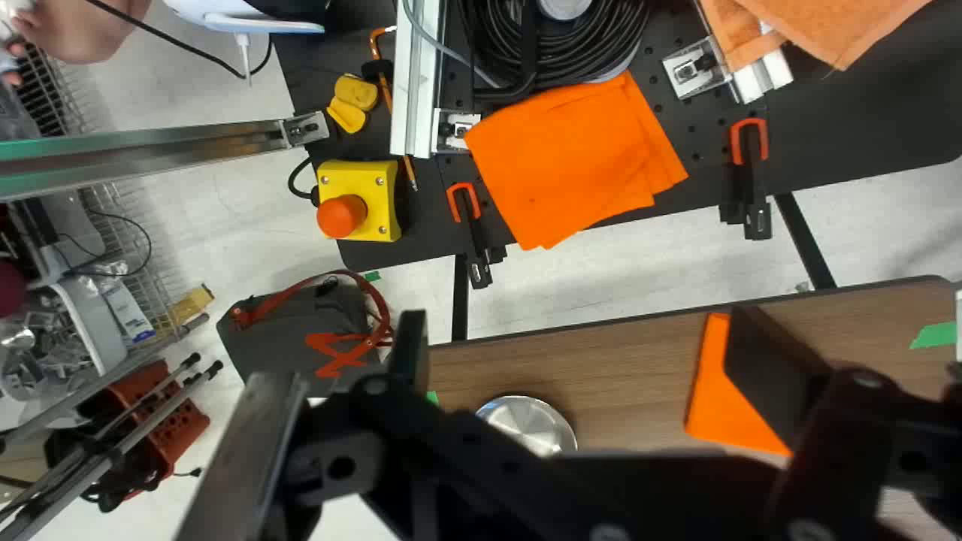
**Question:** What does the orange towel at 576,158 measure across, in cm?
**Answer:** roughly 17.0cm

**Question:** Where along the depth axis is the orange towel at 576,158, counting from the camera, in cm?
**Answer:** 52.5cm.

